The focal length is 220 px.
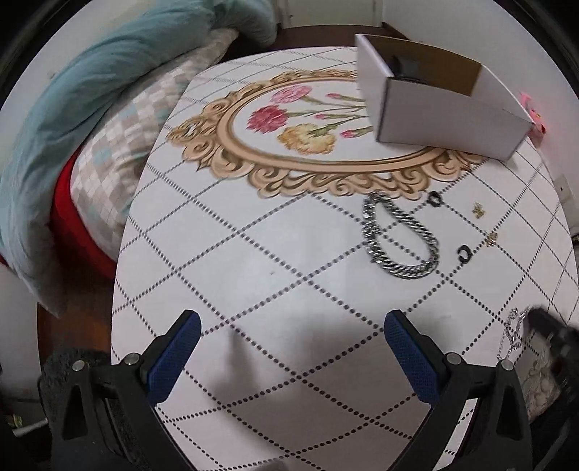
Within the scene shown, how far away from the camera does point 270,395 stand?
127 millimetres

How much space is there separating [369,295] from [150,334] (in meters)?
0.18

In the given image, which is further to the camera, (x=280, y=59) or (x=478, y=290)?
(x=280, y=59)

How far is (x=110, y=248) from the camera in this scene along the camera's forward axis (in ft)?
0.82

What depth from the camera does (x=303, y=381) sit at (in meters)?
0.13

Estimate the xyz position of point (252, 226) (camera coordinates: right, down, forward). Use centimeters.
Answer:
(-3.0, -1.5, 16.9)

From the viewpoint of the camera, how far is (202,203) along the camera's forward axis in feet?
0.60

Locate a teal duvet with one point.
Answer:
[91,109]

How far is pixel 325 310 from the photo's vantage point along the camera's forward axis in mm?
142

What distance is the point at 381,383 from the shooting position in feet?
0.39

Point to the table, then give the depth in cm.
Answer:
[290,283], 15.1 cm

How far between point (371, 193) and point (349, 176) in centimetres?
2.3

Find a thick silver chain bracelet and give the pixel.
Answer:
(400, 236)

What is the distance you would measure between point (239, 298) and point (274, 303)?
26mm

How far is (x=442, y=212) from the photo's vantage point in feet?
0.49

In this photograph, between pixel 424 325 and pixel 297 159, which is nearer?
pixel 424 325

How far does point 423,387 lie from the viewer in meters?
0.06

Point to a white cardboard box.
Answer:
(449, 116)

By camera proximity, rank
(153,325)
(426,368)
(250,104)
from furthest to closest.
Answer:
(250,104), (153,325), (426,368)

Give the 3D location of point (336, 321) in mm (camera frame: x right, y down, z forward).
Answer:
(29, 49, 138)

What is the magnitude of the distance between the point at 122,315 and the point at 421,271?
0.26 m
